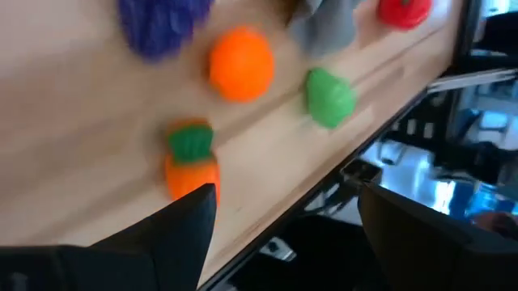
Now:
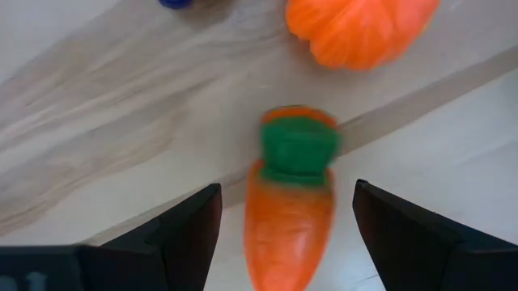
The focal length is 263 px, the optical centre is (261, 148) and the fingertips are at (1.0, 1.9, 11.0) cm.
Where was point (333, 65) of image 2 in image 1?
[230, 99]
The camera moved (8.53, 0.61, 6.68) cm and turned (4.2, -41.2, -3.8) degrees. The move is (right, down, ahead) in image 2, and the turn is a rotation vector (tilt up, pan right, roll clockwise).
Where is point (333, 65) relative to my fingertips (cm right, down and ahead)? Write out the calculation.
Same point in image 1: (230, 99)
Lens distortion: small
Corrected for the turn = (230, 99) rotated by (-4.2, 41.2, 3.8) degrees = (444, 117)
Parallax in x = 444 − 333 = 111 px
Pixels from centre = 444 − 261 = 183 px
Depth = (focal length × move right − pixels from centre × move ahead) / parallax = (263 × 8.53 − 183 × 6.68) / 111 = (2243.39 − 1222.44) / 111 = 1020.95 / 111 = 9.2 cm
Right of the camera = (x − centre x) × depth / focal length = (333 − 261) × 9.2 / 263 = 2.5 cm
Down from the camera = (y − centre y) × depth / focal length = (65 − 148) × 9.2 / 263 = -2.9 cm
Offset = (right, down, depth) − fingertips = (2.5, -2.9, 9.2) − (1.0, 1.9, 11.0) = (1.5, -4.8, -1.8) cm
Between the fingers? no
